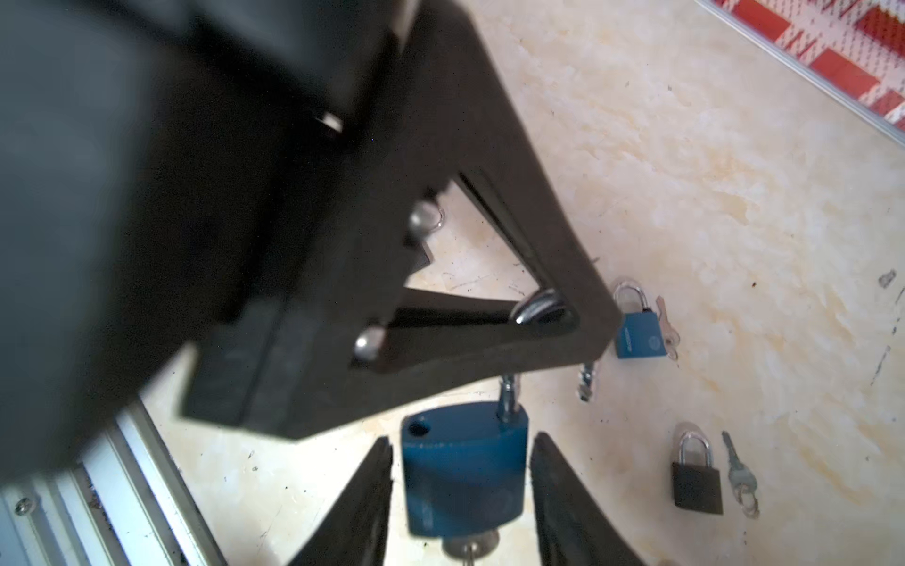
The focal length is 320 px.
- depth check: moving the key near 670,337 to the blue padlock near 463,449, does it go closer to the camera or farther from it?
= closer
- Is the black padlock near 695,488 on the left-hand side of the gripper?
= No
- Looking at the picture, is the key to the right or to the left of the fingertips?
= right
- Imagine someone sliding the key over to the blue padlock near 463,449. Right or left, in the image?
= left
